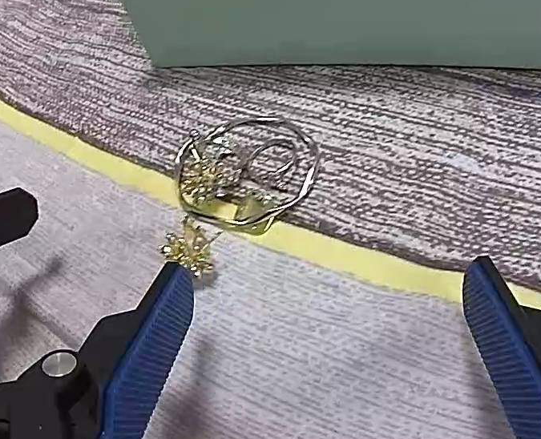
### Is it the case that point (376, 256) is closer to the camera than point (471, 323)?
No

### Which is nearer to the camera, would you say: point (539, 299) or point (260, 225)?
point (539, 299)

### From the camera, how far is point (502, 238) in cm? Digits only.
13.9

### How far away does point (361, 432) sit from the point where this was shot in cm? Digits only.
11.6

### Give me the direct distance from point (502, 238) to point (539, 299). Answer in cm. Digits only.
2.4

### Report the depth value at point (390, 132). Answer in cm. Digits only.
17.3

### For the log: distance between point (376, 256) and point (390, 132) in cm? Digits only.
5.1

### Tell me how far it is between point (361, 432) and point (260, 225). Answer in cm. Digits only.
7.6

